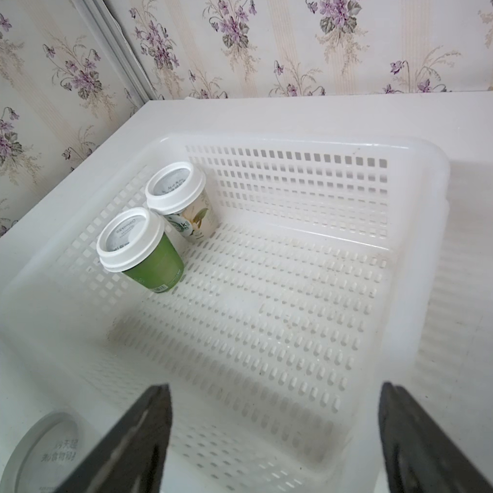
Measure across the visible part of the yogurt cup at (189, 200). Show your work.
Physical size ≈ 9.8 cm
Endpoints: (156, 173), (219, 225)
Size in pixels = √((219 − 156)² + (225 − 173)²) = 82 px
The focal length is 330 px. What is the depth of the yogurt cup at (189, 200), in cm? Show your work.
Depth = focal length × physical size / size in pixels = 330 × 9.8 / 82 = 39.4 cm
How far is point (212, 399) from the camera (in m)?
0.287
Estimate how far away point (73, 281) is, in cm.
34.4
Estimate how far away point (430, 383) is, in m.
0.245
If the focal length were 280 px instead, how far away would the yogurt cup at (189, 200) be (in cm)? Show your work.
Depth = focal length × physical size / size in pixels = 280 × 9.8 / 82 = 33.5 cm
